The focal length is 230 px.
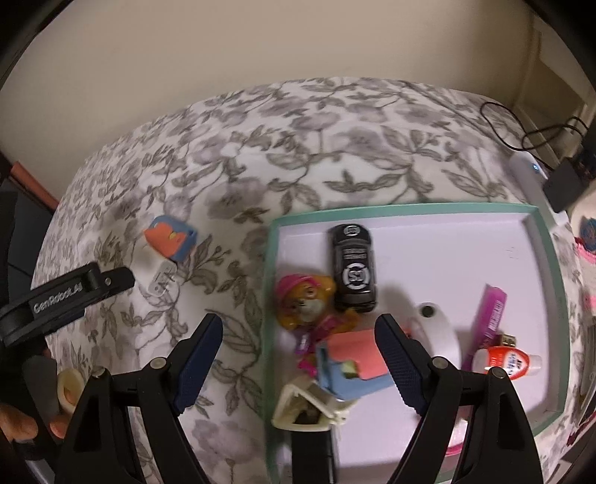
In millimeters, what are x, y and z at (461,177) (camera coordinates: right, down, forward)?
(189, -91, 201)

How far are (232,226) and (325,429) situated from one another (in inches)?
7.87

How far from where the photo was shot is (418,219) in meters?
0.183

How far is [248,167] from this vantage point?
0.848 ft

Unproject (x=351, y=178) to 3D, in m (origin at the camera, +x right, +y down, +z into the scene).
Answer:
(0.056, -0.081, 0.224)

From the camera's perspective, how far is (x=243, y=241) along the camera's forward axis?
221 mm

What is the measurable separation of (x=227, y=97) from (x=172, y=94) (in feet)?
0.531

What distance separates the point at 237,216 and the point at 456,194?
23.9 centimetres

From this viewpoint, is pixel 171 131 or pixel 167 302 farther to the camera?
pixel 171 131

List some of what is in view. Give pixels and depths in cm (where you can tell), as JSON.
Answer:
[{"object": "black toy car", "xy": [354, 267], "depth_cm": 15.8}, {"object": "glue bottle", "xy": [509, 363]}, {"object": "pink-capped figurine", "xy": [306, 302], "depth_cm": 14.9}, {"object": "pink comb", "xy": [488, 320], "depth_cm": 13.4}]

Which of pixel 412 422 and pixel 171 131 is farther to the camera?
pixel 171 131

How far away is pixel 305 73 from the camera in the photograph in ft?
1.081

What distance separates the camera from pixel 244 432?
0.150 meters

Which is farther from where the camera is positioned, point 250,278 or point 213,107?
point 213,107

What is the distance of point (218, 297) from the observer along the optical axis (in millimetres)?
203

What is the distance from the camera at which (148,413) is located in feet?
0.146

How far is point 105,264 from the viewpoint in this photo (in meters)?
0.258

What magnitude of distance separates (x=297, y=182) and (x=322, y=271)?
0.104m
